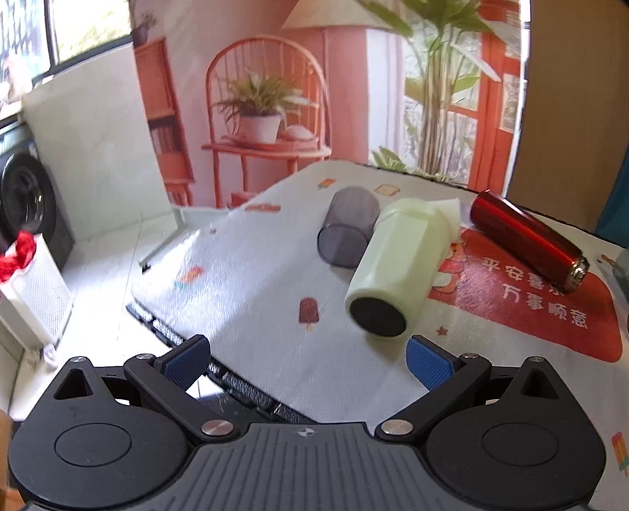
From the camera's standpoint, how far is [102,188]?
1383 millimetres

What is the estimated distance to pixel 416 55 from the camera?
23.02 inches

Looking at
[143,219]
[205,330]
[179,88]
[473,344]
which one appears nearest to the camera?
[473,344]

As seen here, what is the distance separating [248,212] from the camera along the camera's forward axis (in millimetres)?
509

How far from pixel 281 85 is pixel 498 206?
2.144ft

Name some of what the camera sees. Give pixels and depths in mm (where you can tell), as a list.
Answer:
- pale green cup [398, 266]: 271 mm
- washing machine [22, 201]
- smoky grey cup [346, 228]: 345 mm
- white patterned tablecloth [271, 283]: 369 mm
- white basket [30, 291]
- red metal cup [528, 240]: 344 mm

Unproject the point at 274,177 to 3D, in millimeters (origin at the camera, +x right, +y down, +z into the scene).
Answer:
(-127, -251, 958)

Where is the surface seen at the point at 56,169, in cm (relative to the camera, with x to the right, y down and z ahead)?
(-143.8, -49.6, 120.0)

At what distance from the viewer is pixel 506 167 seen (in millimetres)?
654

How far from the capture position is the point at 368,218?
357mm

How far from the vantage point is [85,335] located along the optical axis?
0.932 metres

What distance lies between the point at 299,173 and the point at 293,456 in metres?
0.624

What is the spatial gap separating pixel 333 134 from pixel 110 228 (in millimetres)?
1472

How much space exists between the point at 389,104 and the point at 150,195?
1367 millimetres

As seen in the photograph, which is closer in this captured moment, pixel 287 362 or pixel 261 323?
pixel 287 362

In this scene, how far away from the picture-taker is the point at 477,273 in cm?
36.2

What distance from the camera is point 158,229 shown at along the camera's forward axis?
1465 mm

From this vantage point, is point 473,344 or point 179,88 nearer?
point 473,344
